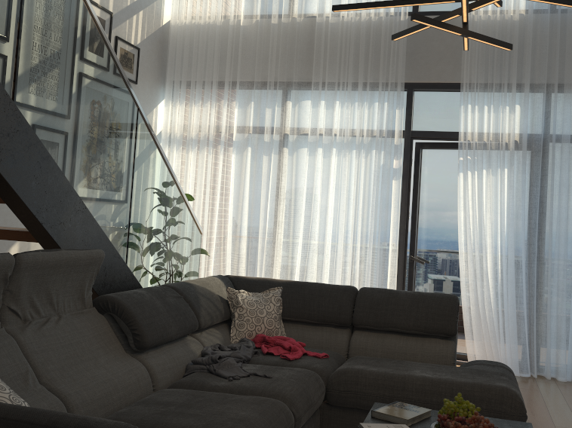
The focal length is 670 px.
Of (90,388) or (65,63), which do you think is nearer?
(90,388)

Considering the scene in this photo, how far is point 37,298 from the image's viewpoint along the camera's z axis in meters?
2.76

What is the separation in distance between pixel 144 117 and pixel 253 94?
2.61m

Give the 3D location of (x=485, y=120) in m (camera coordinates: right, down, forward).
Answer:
(1.73, -0.81, 5.75)

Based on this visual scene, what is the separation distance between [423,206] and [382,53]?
4.82 ft

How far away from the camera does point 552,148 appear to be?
5483 millimetres

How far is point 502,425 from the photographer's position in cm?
294

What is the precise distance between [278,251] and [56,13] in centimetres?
361

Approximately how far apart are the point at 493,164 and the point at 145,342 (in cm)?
358

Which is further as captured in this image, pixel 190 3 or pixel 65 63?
pixel 190 3

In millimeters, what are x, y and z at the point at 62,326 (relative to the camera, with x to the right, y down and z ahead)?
(-938, 472, 2841)

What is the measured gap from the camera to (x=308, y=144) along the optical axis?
239 inches

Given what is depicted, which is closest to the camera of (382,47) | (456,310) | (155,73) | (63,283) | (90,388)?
(90,388)

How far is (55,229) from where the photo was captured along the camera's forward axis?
3035mm

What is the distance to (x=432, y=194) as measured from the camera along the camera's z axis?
621 centimetres

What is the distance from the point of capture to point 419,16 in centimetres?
258

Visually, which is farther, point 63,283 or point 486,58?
point 486,58

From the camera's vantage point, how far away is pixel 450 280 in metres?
6.12

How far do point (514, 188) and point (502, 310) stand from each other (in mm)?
1045

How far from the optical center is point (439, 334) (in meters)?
4.10

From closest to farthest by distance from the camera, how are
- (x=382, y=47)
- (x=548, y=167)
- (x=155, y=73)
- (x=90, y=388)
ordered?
(x=90, y=388), (x=548, y=167), (x=382, y=47), (x=155, y=73)

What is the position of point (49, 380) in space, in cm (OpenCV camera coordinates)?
(-89, 62, 256)

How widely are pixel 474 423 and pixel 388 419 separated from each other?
0.39 meters
